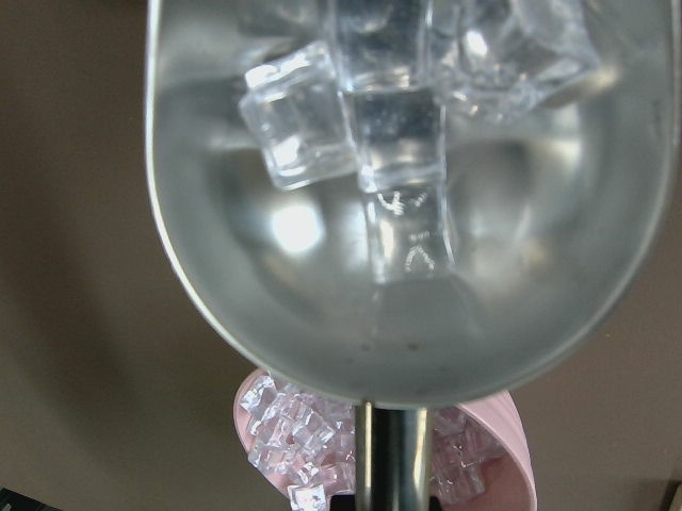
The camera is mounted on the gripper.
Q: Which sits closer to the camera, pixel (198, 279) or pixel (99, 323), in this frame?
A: pixel (198, 279)
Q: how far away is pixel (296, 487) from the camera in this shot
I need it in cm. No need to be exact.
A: about 35cm
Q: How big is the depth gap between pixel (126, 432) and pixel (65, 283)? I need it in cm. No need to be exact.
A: about 14cm
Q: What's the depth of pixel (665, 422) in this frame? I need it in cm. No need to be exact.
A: about 33cm
